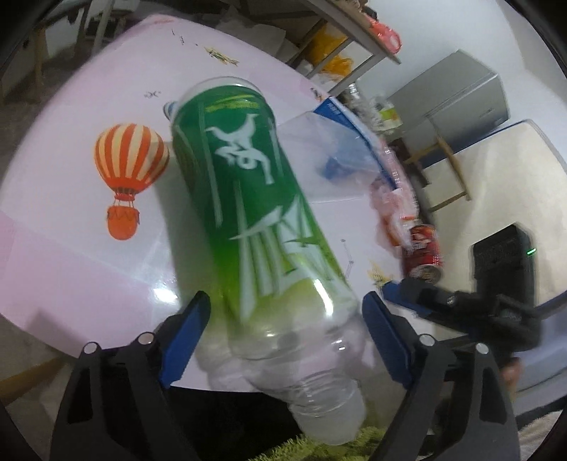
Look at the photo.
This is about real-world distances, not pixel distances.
how far between the spot at pixel (434, 103) and the spot at pixel (466, 235) Answer: about 108.9 centimeters
Estimate how far from the lens the spot at pixel (434, 103) is. Answer: about 120.8 centimeters
The spot at pixel (165, 179) is less than 7 centimeters from camera, true? Answer: nope
Distance, the spot at pixel (461, 272) to the spot at pixel (134, 261)? Answer: about 168.8 centimeters
Report the depth value at the spot at pixel (349, 223). Answer: about 25.4 centimeters
From the camera, how far is the spot at pixel (466, 235)? Answer: about 116.3 centimeters
Which of the spot at pixel (461, 272) or the spot at pixel (134, 261) is the shorter distance from the camera? Answer: the spot at pixel (134, 261)
